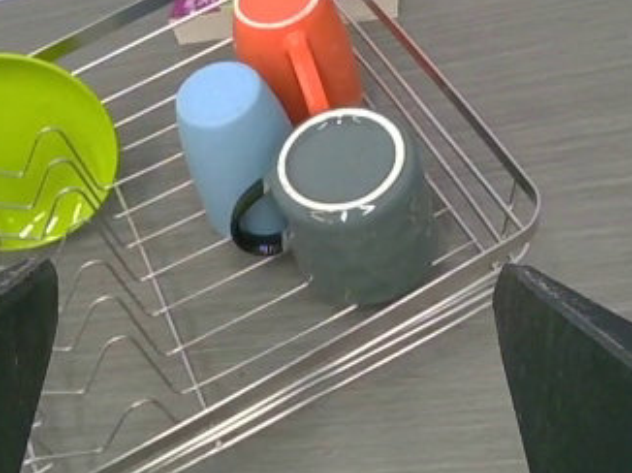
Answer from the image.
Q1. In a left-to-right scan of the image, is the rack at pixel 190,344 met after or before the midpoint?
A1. Before.

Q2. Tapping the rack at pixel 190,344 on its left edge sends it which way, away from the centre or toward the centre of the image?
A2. Toward the centre.

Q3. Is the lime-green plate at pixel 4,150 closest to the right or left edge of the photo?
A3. Left.

